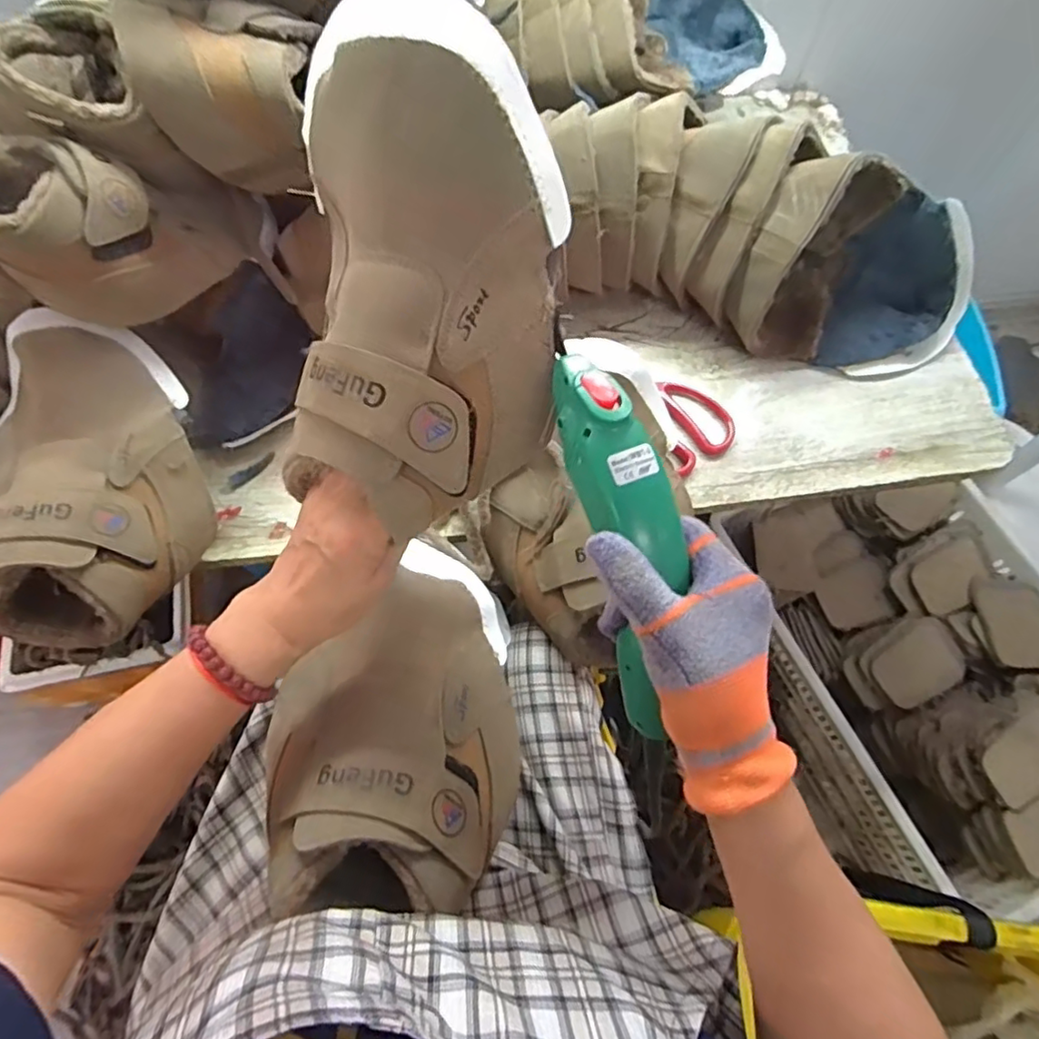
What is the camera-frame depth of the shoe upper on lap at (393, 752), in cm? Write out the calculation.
Opposite edges: (414, 538), (414, 912)
Physical size across the line of sight ≈ 25.4 cm
Size in pixels = 912 - 538 = 374 px
Focal length ≈ 610 px
Distance = focal length · physical size / size in pixels = 610 · 25.4 / 374 = 41.4 cm
